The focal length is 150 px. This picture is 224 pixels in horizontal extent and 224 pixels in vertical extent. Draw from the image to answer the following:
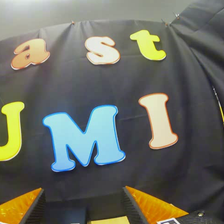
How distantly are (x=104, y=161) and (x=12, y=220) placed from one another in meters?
0.577

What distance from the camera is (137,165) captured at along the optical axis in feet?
2.065

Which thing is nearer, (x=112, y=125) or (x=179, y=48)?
(x=112, y=125)

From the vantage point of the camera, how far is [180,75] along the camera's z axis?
2.567ft

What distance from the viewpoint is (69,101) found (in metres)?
0.654

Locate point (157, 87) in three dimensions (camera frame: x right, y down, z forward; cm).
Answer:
(24.1, -14.7, 75.1)

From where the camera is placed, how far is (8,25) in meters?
1.135

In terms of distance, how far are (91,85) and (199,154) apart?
682mm

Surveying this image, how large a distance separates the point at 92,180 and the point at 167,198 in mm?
420

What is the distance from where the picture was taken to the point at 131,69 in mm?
764

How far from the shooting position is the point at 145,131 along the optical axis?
68.1cm

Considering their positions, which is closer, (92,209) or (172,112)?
(92,209)

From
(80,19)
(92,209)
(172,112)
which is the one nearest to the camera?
(92,209)

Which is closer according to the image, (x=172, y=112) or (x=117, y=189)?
(x=117, y=189)

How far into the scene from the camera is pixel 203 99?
0.723 metres

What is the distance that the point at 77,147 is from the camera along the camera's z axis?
23.88 inches

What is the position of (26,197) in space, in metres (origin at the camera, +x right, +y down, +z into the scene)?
(-0.074, 0.088, 0.097)

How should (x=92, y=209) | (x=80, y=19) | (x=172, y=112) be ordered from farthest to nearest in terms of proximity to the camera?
(x=80, y=19)
(x=172, y=112)
(x=92, y=209)

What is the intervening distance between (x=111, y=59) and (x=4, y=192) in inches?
37.84

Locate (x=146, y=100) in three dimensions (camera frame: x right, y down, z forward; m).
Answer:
(0.168, -0.065, 0.714)

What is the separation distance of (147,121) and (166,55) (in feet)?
1.687

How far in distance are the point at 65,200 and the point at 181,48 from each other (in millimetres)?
1203

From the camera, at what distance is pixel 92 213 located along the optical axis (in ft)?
1.768
